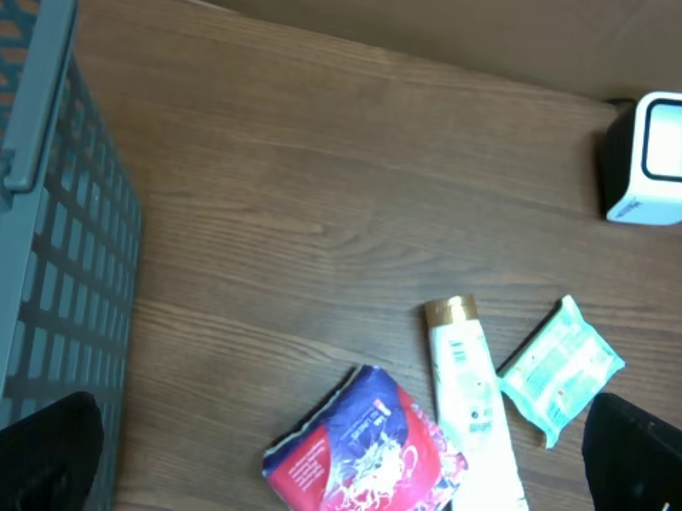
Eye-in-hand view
**whats the distance gripper tips -> the grey basket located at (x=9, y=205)
(A) 18.5 centimeters
(B) 29.8 centimeters**
A

**What is the Euclidean distance from the gripper fingertips to the glossy green tea packet?
(A) 42.3 centimeters
(B) 20.0 centimeters**
A

